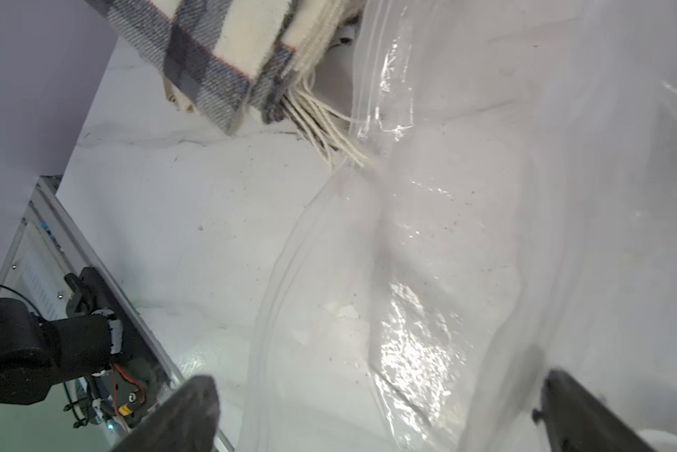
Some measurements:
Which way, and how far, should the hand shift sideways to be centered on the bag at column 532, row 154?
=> 11.1 cm right
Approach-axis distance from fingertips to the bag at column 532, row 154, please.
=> 17.9 cm
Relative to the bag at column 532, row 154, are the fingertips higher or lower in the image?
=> lower
